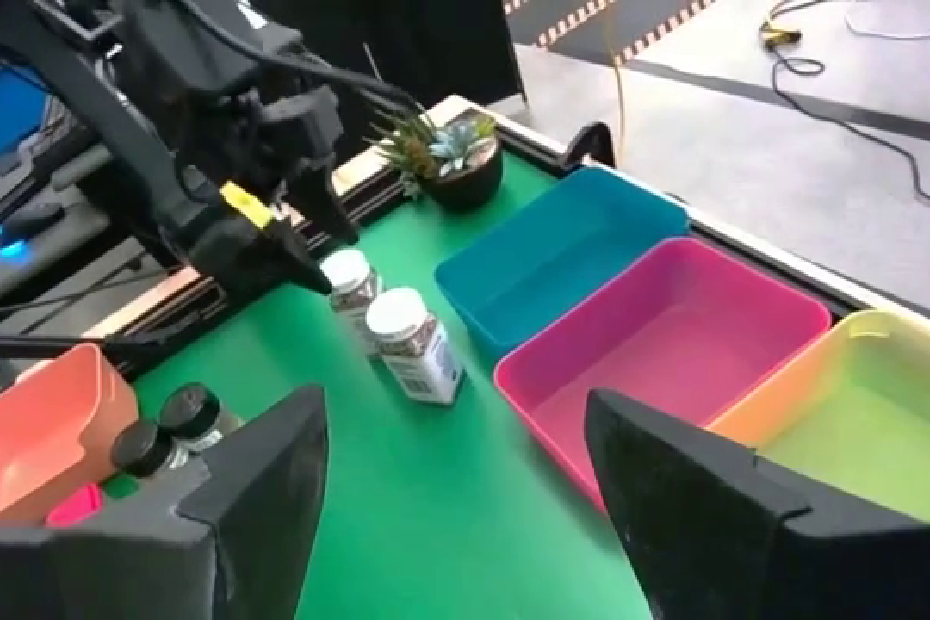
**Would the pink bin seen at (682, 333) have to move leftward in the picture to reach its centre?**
Yes

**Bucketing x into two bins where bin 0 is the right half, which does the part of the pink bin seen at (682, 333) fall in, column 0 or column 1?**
Column 0

